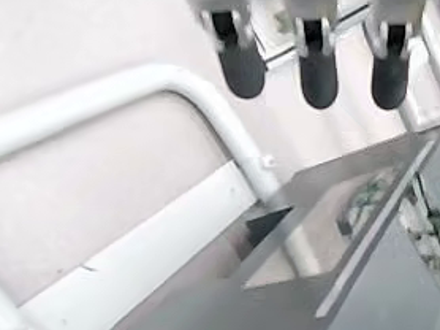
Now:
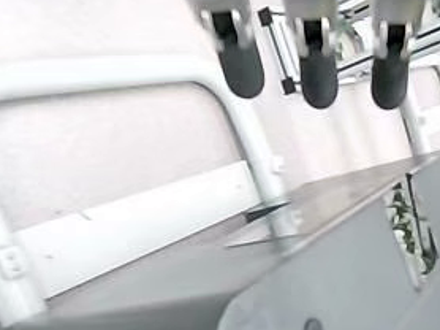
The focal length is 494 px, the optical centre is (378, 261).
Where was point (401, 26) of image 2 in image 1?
on the gripper
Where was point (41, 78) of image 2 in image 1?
[4, 134]
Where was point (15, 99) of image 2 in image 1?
out of view
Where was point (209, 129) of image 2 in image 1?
[188, 136]
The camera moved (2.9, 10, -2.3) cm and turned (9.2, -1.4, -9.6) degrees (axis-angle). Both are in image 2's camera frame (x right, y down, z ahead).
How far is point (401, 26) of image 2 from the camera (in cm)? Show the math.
Same point in image 1: it moves with the camera, so can't triangulate
Estimated depth ≈ 14.8 cm
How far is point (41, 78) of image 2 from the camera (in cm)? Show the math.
Same point in image 1: (4, 134)
Lens distortion: small
Corrected for the turn = (4, 134) rotated by (-9.2, 1.4, 9.6) degrees = (54, 161)
Disparity in y = 161 - 78 = 83 px
Pixels from centre = 161 - 261 = -100 px
Depth = (focal length × move down - pixels from centre × move ahead) / disparity = (494 × 10 - (-100) × (-2.3)) / 83 = (4940 - 230) / 83 = 4710 / 83 = 56.7 cm
